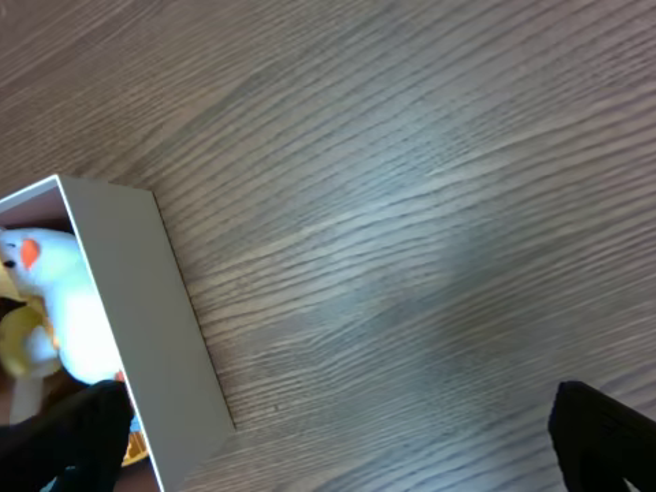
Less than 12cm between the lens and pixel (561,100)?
no
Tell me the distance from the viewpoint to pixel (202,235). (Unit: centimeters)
33.5cm
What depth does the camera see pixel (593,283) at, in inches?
11.0in
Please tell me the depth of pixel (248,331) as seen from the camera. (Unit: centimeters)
32.8cm
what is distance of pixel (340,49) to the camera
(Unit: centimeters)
31.2cm
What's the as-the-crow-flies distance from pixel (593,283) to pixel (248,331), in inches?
9.3in
